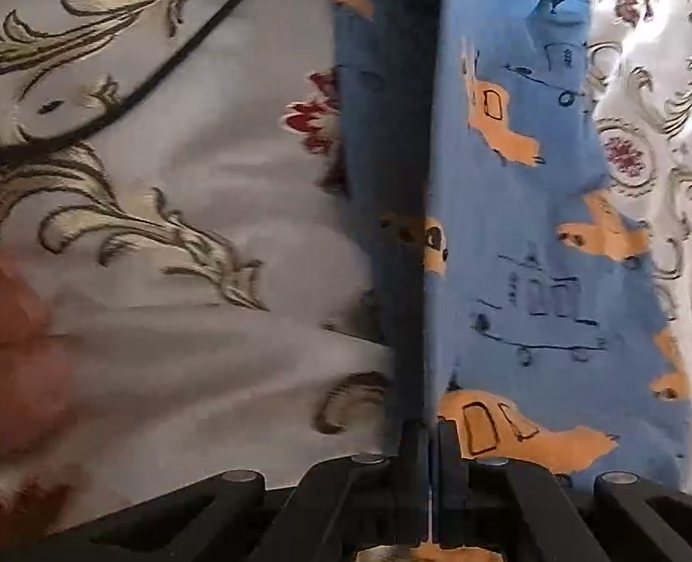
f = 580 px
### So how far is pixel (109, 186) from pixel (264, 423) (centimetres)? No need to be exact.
about 8 cm

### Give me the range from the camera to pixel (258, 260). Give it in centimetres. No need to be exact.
about 18 cm

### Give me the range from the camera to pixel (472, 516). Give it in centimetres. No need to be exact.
about 9 cm

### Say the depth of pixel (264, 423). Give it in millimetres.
about 159 mm

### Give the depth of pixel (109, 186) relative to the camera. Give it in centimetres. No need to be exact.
about 16 cm

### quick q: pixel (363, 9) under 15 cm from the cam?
no

